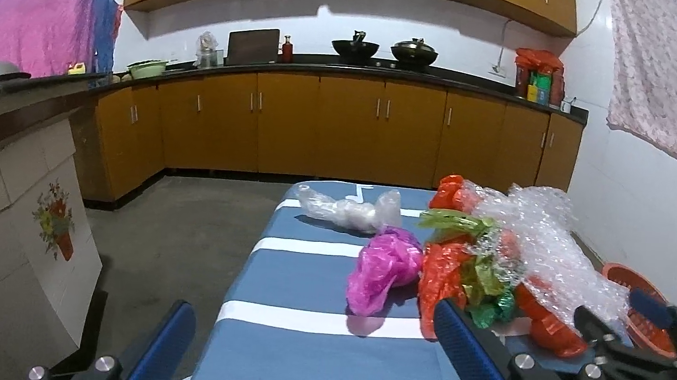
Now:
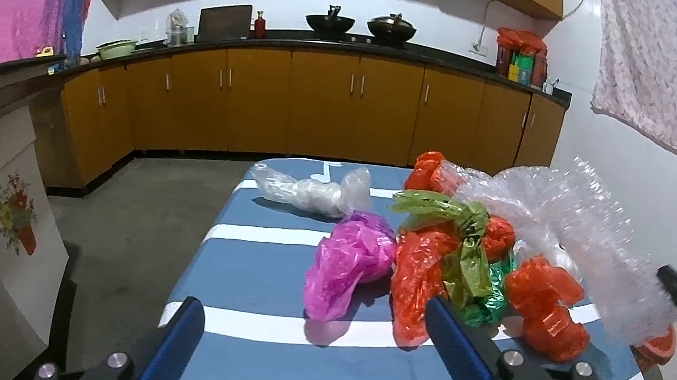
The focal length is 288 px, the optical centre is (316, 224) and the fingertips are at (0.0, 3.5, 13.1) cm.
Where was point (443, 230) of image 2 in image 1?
[462, 241]
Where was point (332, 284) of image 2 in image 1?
[371, 284]
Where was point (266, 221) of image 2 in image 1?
[308, 235]
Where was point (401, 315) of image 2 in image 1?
[427, 311]
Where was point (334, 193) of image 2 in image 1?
[369, 212]
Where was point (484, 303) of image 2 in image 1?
[496, 302]
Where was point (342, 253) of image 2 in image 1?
[380, 259]
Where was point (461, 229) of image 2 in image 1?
[476, 240]
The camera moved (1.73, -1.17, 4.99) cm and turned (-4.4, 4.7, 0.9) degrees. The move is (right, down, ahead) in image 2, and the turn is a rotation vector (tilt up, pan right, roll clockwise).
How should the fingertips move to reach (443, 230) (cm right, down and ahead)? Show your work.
In image 1: (462, 241)
Lens distortion: too large to triangulate
Estimated depth: about 25.3 cm
Right of the camera: about 12.0 cm
Down from the camera: about 0.6 cm
Offset = (right, down, depth) - fingertips = (12.0, 0.6, 25.3) - (0.0, 3.5, 13.1) = (12.0, -2.9, 12.2) cm
Between the fingers? no
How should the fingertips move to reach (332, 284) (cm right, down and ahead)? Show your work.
In image 1: (371, 284)
Lens distortion: small
Without the rotation = (371, 284) rotated by (4.4, -4.7, -0.9) degrees = (347, 260)
Disparity in y = 260 - 284 = -24 px
Pixels from centre = 260 - 224 = 36 px
Depth = (focal length * move down - pixels from centre * move ahead) / disparity = (288 * (-1.17) - 36 * 4.99) / (-24) = (-336.96 - 179.64) / (-24) = -516.6 / (-24) = 21.5 cm
Right of the camera = (x - centre x) * depth / focal length = (332 - 316) * 21.5 / 288 = 1.2 cm
Down from the camera = (y - centre y) * depth / focal length = (284 - 224) * 21.5 / 288 = 4.5 cm
Offset = (right, down, depth) - fingertips = (1.2, 4.5, 21.5) - (0.0, 3.5, 13.1) = (1.2, 1.0, 8.4) cm
Between the fingers? no
